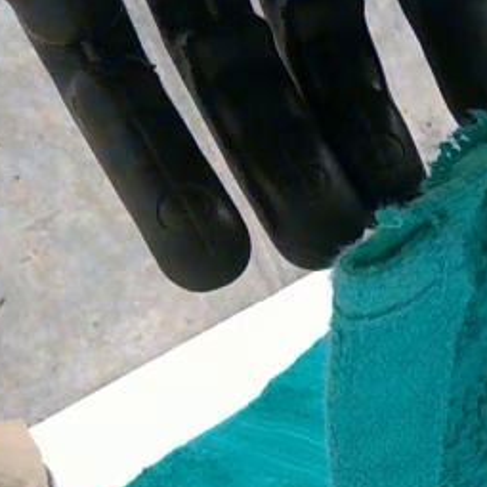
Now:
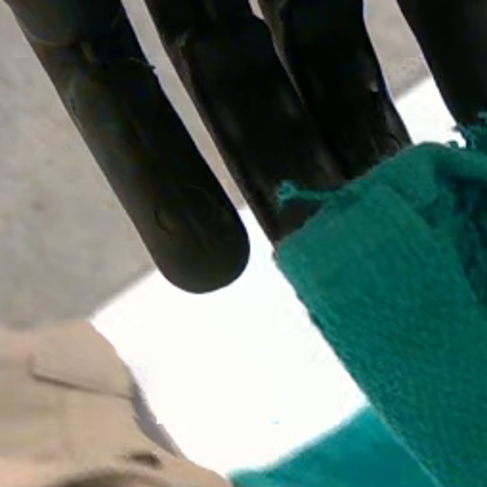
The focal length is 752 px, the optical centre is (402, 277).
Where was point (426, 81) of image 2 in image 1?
hidden
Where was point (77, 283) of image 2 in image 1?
[30, 386]
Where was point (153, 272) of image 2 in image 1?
[113, 382]
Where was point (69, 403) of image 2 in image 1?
out of view
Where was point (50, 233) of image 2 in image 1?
[10, 331]
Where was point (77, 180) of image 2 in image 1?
[47, 279]
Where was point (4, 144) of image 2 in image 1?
out of view
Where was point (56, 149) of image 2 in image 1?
[31, 246]
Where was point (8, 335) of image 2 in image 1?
out of view
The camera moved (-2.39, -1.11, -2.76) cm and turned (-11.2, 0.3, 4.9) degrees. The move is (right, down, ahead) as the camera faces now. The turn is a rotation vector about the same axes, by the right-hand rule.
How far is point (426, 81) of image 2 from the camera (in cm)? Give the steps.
In image 1: hidden, so can't triangulate
Depth: about 76.8 cm
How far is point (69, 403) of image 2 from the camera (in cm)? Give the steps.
In image 1: out of view, so can't triangulate
Depth: about 39.3 cm
